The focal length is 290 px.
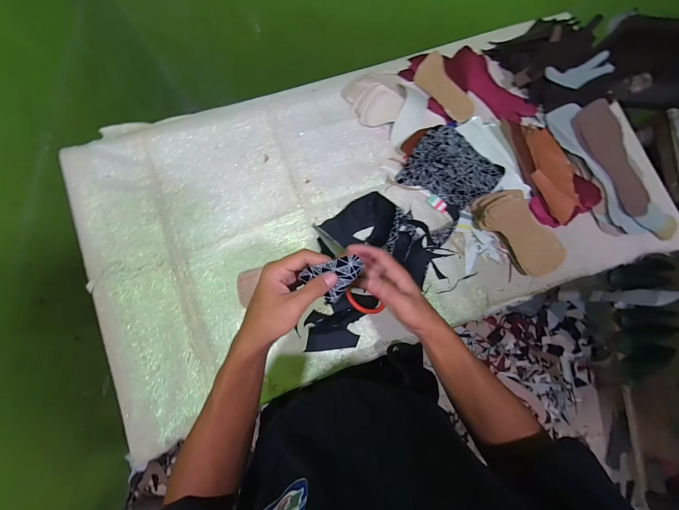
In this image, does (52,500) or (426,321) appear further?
(52,500)

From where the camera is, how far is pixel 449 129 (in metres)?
0.60

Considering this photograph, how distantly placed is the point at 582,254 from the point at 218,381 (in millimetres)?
720

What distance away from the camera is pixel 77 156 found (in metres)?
0.57

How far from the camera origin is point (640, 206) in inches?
23.48

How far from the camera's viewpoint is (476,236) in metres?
0.61

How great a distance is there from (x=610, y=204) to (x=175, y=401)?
0.94 metres

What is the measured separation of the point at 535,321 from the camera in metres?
1.28

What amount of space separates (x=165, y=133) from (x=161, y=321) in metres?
0.39

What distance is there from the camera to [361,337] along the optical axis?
570 mm

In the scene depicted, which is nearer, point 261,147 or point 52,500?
point 261,147

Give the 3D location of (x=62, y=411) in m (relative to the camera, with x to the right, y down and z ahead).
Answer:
(-0.798, 0.452, 0.844)

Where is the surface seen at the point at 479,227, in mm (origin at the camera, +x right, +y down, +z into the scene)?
(289, -56, 607)

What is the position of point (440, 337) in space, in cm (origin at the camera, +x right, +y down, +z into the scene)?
(13.0, 10.5, 37.6)

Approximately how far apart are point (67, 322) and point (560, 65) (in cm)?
139.7

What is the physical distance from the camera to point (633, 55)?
1.07m

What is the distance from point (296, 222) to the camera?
0.60 metres

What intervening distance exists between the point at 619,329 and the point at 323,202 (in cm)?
120.1

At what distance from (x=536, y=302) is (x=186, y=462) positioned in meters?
1.29

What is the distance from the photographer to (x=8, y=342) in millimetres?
712

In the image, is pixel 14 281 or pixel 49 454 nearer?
pixel 14 281

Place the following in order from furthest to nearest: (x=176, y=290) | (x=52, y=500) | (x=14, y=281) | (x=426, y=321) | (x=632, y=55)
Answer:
(x=632, y=55), (x=52, y=500), (x=14, y=281), (x=176, y=290), (x=426, y=321)

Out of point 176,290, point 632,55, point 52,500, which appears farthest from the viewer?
point 632,55
